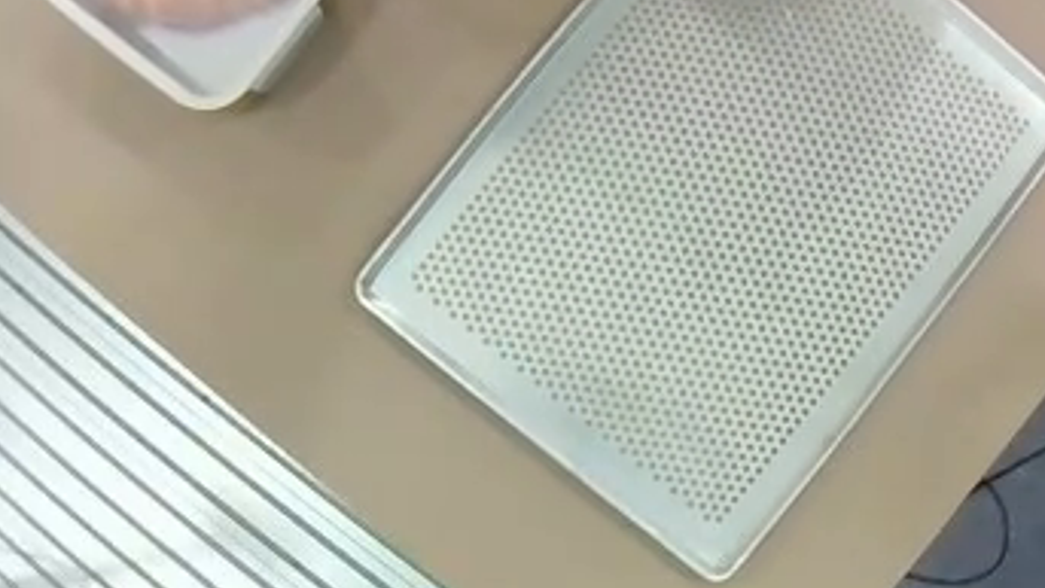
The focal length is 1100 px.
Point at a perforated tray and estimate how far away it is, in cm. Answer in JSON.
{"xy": [720, 199], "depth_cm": 69.5}
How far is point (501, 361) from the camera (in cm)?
70.3
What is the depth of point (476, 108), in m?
0.697
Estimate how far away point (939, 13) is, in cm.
68.5
